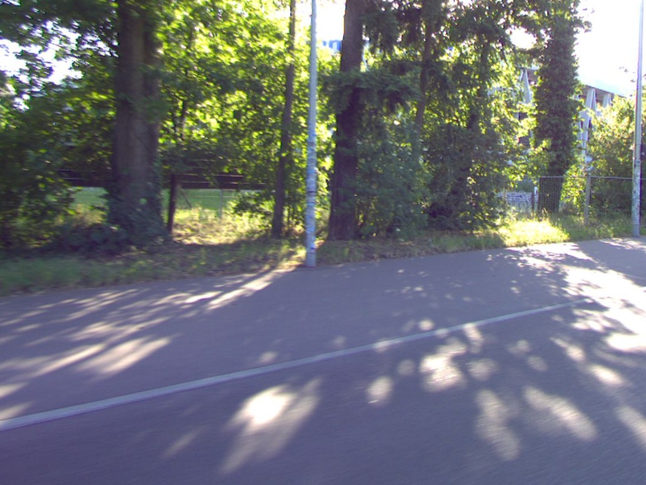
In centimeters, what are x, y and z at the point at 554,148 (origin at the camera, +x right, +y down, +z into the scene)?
(946, -367, 2432)

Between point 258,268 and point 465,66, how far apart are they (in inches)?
357

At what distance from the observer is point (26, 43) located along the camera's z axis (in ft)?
43.4

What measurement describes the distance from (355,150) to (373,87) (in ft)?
5.98

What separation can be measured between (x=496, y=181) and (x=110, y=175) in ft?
34.6

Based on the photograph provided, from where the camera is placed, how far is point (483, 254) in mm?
14025

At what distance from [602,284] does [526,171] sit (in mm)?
11036

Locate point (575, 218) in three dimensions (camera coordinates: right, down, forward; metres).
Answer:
(9.57, -0.87, 22.73)

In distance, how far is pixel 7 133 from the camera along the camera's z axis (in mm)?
10648

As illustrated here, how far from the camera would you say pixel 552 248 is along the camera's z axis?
15.4 meters

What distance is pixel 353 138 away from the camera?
13822 millimetres

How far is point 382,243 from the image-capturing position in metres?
14.5

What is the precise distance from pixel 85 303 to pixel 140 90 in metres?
5.09

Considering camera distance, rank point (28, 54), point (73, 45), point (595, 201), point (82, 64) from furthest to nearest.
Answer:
point (595, 201) → point (82, 64) → point (28, 54) → point (73, 45)

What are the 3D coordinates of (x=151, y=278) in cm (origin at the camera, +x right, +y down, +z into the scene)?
(-279, 55, 1015)

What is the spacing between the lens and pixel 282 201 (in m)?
15.8

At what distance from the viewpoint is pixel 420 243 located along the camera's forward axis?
1477 cm

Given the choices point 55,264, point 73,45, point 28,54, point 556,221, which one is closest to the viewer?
point 55,264

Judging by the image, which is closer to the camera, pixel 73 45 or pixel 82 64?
pixel 73 45

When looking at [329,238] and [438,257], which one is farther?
[329,238]

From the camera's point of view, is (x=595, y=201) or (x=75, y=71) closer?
(x=75, y=71)

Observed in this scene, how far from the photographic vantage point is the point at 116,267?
32.5 feet

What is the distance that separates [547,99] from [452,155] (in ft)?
30.5
